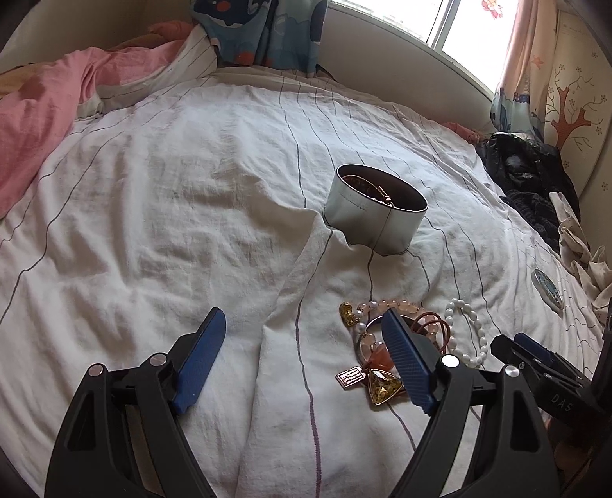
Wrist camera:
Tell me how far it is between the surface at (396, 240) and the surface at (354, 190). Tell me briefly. They're about 2.3 inches apart.
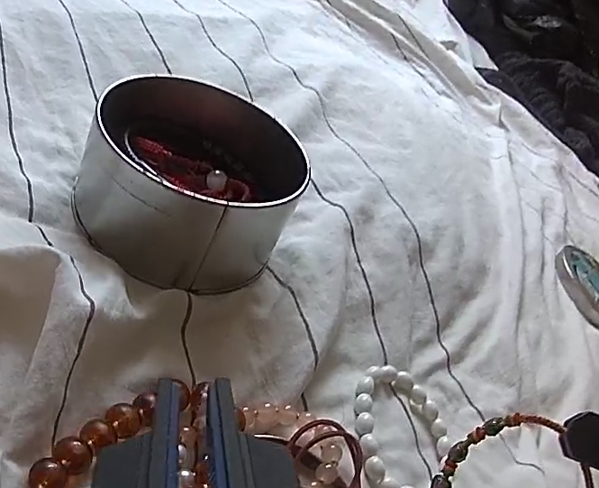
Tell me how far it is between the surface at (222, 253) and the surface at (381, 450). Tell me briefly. They're about 4.2 inches apart.
